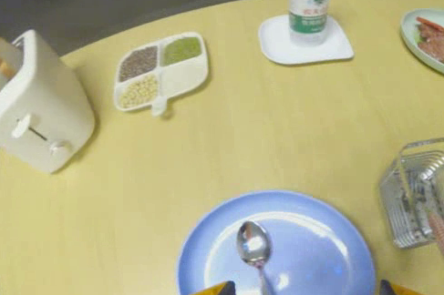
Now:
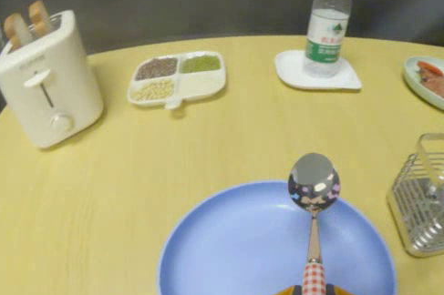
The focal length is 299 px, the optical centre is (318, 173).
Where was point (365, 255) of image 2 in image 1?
[347, 259]
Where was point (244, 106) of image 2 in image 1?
[231, 96]
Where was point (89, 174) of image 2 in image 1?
[99, 192]
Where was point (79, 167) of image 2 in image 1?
[89, 187]
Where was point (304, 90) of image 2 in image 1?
[292, 66]
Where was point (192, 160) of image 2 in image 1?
[189, 167]
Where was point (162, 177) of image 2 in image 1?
[165, 188]
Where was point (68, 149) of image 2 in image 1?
[75, 168]
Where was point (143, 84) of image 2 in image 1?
[127, 85]
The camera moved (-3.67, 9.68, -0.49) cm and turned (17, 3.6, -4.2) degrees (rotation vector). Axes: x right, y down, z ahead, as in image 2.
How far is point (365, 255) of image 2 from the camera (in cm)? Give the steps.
Match in image 1: (347, 259)
Lens distortion: too large to triangulate
Depth by eye ≈ 27.0 cm
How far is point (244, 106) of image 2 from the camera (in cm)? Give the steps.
Match in image 1: (231, 96)
Lens distortion: too large to triangulate
Depth by eye ≈ 41.5 cm
